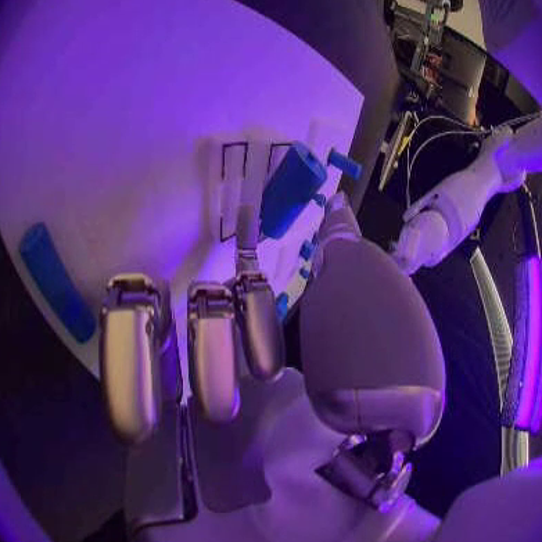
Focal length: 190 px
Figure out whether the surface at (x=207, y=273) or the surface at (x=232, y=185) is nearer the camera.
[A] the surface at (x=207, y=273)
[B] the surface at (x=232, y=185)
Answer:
[B]
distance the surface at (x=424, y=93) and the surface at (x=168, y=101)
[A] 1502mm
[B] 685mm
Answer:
[B]
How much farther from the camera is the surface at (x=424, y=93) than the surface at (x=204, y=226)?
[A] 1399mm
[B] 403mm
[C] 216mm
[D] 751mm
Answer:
[C]
